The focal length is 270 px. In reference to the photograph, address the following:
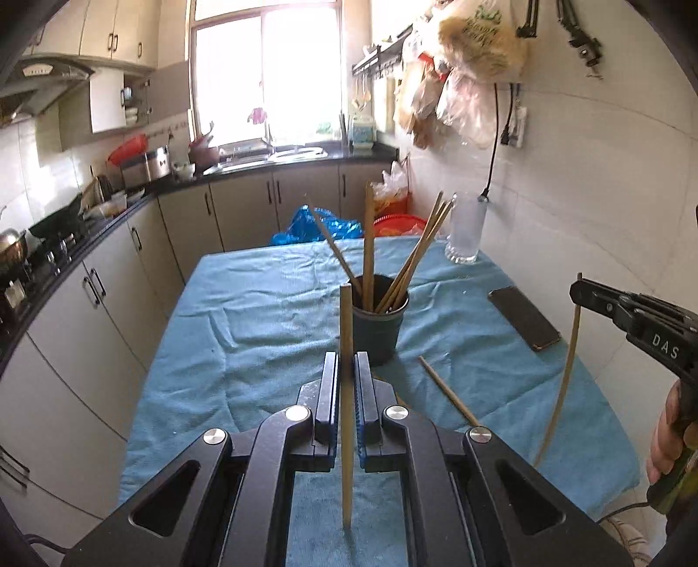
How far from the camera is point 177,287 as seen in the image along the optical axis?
150.8 cm

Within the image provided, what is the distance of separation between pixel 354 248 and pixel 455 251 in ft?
0.776

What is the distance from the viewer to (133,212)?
0.983 m

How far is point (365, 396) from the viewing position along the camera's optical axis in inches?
3.67

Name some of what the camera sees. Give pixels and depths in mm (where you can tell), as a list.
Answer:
- loose chopstick (451, 396): 309 mm
- dark round holder (381, 325): 306 mm
- blue towel (271, 305): 462 mm
- single chopstick (346, 332)

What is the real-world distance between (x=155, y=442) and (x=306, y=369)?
236 mm

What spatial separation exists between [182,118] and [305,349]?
2032 mm

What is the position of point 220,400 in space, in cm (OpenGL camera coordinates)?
(-16.4, -14.3, -30.2)

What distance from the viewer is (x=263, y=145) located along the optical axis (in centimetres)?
169.4

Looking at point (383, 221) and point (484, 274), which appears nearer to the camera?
point (484, 274)

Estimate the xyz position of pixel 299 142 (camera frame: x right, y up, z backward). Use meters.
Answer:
(-0.350, 1.081, -1.730)

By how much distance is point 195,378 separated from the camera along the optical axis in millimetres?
326

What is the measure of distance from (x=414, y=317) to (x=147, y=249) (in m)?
1.400

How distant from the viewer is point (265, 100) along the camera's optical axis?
1.547 metres

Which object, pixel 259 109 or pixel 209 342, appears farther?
pixel 259 109

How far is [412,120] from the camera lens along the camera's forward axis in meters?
0.918

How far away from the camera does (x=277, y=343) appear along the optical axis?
1.281ft

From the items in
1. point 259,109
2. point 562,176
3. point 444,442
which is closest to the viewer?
point 444,442
